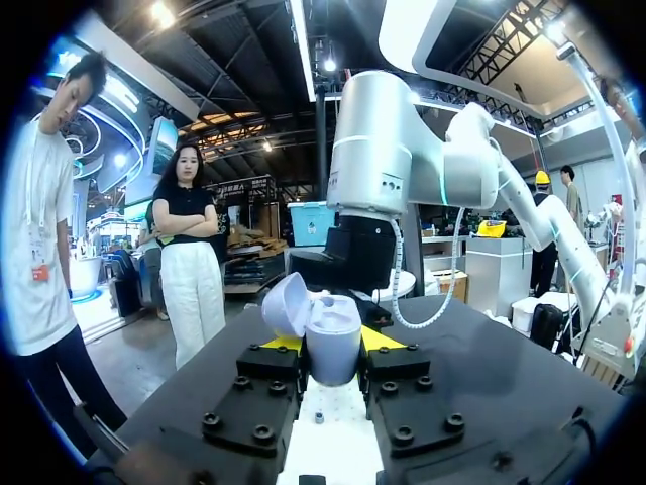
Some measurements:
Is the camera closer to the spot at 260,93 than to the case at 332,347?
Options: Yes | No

No

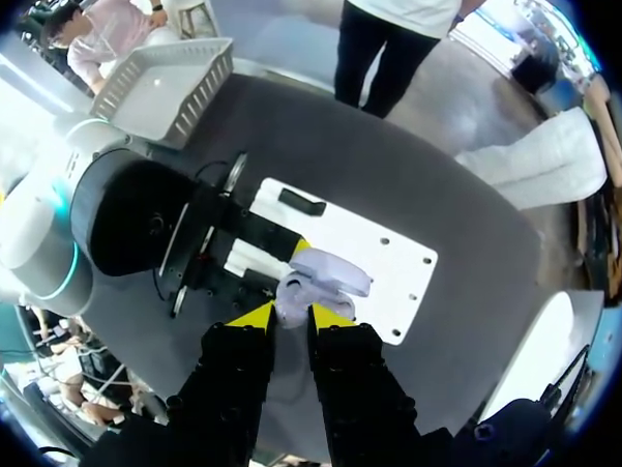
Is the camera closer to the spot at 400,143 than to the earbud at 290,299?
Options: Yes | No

No

